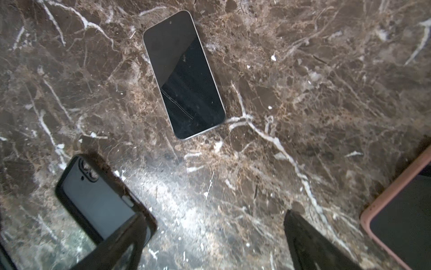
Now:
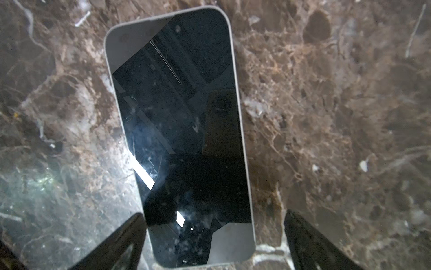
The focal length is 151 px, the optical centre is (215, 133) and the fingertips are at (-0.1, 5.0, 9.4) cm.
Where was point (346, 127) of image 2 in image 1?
[258, 42]
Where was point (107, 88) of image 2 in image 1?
[144, 59]
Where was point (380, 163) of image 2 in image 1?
[281, 54]
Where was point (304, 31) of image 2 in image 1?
[225, 8]
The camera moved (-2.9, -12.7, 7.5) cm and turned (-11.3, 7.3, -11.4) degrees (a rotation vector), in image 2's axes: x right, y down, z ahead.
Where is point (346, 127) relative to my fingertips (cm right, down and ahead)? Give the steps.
Same point in image 1: (258, 42)
Lens distortion: small, but non-square pixels can throw off triangulation
Estimated depth: about 9.5 cm
Right of the camera = (x - centre x) * depth / focal length = (346 - 215) * 9.5 / 151 = 8.2 cm
Down from the camera = (y - centre y) * depth / focal length = (127 - 133) * 9.5 / 151 = -0.4 cm
Offset = (right, down, depth) - fingertips = (8.2, -0.4, 9.5) - (-0.1, 5.0, 9.4) = (8.3, -5.4, 0.1) cm
Is that point where the fingertips would close? no
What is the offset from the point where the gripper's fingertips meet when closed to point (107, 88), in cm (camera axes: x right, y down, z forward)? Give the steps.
Same point in image 1: (144, 59)
Lens distortion: small
Corrected for the turn = (144, 59) rotated by (11.3, -7.3, 11.4) degrees = (130, -8)
Shift in y = -8 - 88 = -96 px
Pixels from centre = -8 - 133 = -141 px
Depth = (focal length * move down - pixels from centre * move ahead) / shift = (151 * (-12.7) - (-141) * 7.5) / (-96) = (-1917.7 - (-1057.5)) / (-96) = -860.2 / (-96) = 9.0 cm
Right of the camera: about -6.4 cm
Down from the camera: about -2.5 cm
Offset = (right, down, depth) - fingertips = (-6.4, -2.5, 9.0) - (-0.1, 5.0, 9.4) = (-6.3, -7.5, -0.4) cm
Is that point where the fingertips would close? no
